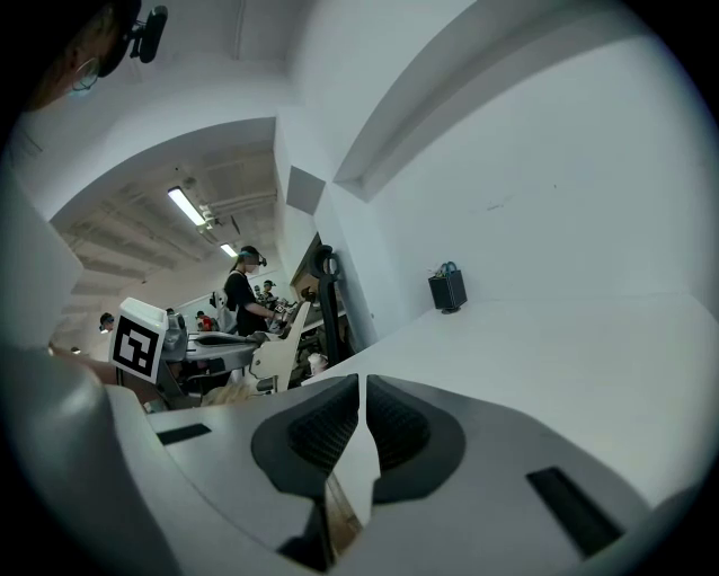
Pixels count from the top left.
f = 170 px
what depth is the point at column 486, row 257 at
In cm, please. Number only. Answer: 47.6
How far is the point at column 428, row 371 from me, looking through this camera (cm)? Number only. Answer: 31.1
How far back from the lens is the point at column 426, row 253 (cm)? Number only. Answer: 68.8
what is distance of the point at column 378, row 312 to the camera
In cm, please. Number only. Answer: 90.3
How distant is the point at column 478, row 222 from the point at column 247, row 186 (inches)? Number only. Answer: 144.6
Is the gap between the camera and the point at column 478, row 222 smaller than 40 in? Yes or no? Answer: Yes
